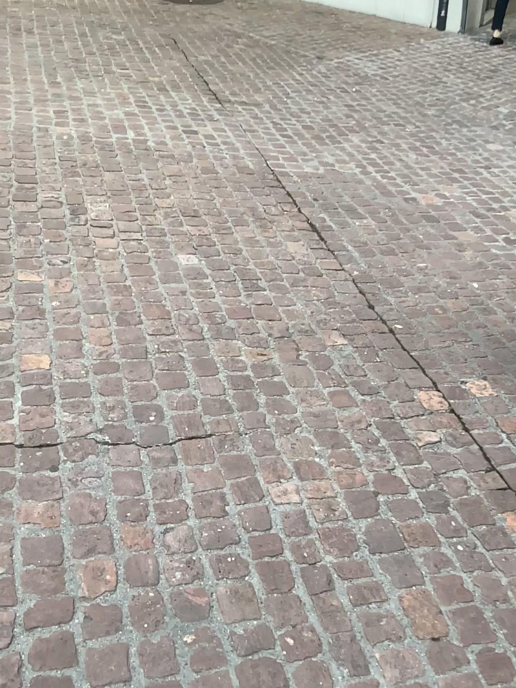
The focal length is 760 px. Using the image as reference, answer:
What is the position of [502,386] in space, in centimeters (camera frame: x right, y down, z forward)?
(86, 15, 264)

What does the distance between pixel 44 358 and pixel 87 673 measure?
114 cm

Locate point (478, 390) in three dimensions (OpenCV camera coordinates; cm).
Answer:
(76, 16, 261)

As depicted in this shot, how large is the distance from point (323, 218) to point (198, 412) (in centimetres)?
171

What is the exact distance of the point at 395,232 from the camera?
12.1ft

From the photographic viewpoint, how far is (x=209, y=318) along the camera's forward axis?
2.79 metres

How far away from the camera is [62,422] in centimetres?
221

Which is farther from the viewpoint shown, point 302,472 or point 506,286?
point 506,286

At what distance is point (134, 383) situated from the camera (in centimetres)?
240

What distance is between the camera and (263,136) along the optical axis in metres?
4.66

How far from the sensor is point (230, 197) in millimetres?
3799

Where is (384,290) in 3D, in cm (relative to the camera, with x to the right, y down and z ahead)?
(53, -22, 317)

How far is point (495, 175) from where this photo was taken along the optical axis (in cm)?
454

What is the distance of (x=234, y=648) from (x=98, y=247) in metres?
1.92

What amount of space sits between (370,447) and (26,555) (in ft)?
3.34

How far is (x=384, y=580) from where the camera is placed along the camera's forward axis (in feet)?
6.10

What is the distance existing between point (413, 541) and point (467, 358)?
988 mm

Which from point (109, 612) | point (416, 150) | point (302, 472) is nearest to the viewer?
point (109, 612)

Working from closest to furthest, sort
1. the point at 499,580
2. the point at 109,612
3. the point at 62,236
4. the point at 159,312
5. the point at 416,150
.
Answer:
the point at 109,612
the point at 499,580
the point at 159,312
the point at 62,236
the point at 416,150

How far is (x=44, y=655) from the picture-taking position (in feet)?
5.20

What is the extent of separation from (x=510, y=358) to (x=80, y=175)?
2.22m

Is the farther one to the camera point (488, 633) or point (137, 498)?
point (137, 498)

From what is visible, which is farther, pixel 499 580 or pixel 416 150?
pixel 416 150
